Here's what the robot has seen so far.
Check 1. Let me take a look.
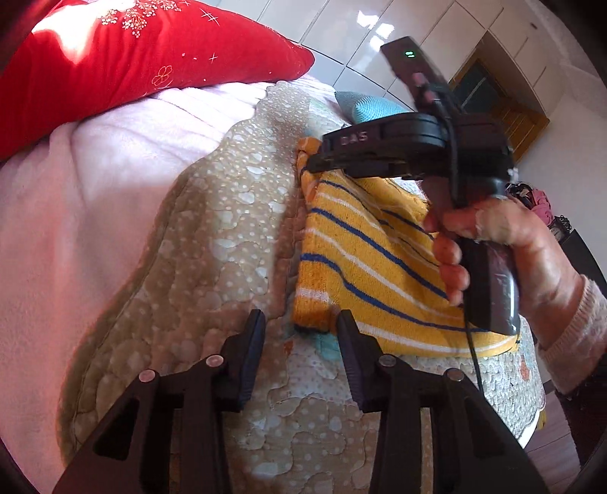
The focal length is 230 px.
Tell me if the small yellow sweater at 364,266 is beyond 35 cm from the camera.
No
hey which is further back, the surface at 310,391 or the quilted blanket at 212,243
The quilted blanket at 212,243
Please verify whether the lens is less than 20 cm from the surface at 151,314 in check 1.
Yes
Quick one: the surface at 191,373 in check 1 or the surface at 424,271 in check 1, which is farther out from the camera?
The surface at 424,271 in check 1
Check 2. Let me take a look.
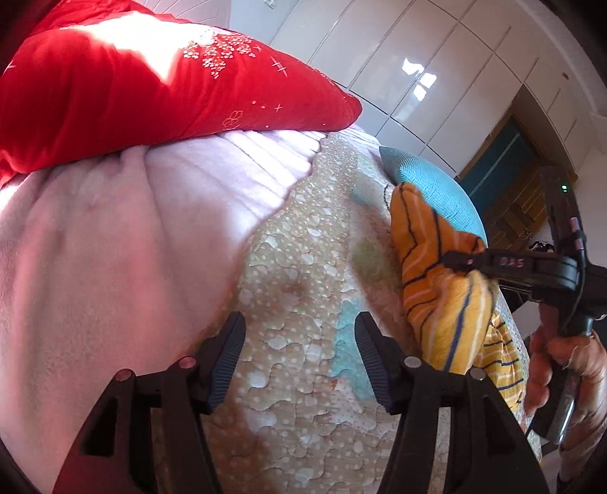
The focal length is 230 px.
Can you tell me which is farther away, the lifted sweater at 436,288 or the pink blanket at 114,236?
The lifted sweater
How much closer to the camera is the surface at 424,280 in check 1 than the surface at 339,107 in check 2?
39.2 cm
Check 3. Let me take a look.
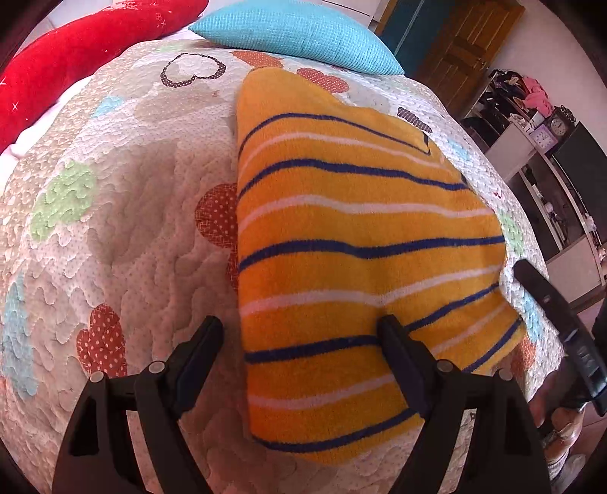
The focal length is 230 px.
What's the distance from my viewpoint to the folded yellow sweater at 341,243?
About 9.6 cm
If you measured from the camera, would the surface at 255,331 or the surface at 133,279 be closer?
The surface at 255,331
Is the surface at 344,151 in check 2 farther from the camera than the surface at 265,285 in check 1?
Yes
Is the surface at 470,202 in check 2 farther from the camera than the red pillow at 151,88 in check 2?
Yes
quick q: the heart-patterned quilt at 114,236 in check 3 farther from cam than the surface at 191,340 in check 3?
Yes
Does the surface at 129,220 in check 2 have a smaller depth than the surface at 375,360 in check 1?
No
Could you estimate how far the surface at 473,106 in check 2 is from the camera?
About 135.5 cm
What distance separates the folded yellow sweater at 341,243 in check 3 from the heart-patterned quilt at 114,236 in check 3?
About 14.9 cm
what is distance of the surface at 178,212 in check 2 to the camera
About 18.4 cm
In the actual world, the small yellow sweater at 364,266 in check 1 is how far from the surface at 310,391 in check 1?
About 9.1 cm
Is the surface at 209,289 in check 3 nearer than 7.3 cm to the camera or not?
No
